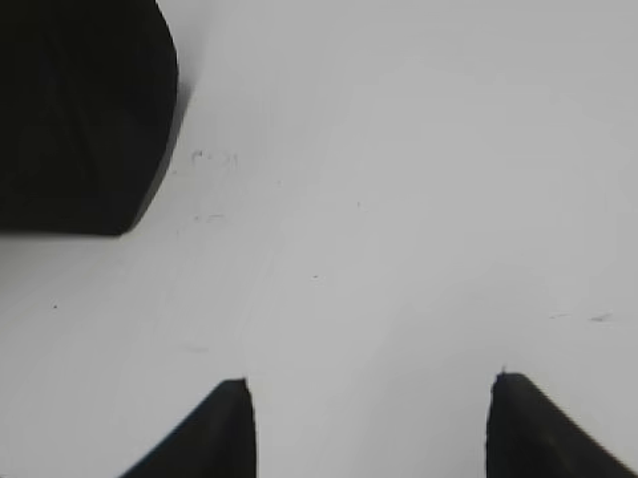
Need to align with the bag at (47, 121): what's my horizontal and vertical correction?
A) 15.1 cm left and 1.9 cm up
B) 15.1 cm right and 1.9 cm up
A
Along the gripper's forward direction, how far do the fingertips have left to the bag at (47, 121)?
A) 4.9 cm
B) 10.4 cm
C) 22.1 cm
C
